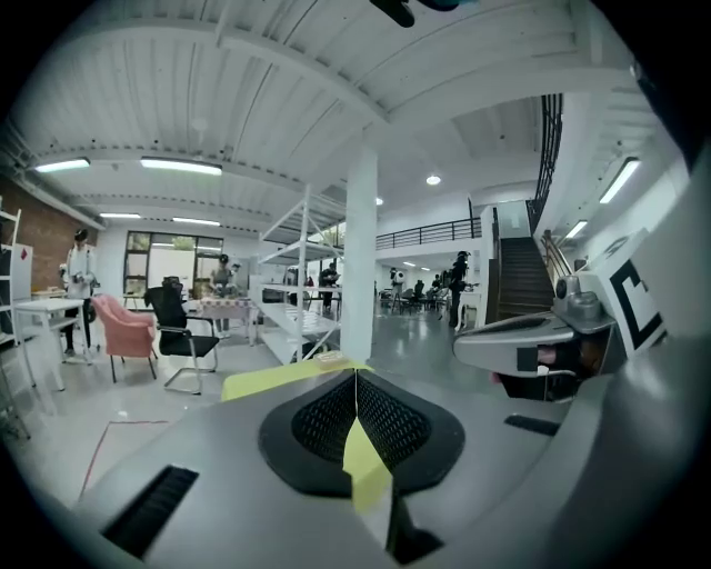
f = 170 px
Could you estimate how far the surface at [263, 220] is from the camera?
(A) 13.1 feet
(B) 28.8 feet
A

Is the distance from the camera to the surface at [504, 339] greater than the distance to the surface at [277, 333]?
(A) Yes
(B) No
B

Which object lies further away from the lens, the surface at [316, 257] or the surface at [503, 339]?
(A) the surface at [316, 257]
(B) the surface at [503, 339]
A

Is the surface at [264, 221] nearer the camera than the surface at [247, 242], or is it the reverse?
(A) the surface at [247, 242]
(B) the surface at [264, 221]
B

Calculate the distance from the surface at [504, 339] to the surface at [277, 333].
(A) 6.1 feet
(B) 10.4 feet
B

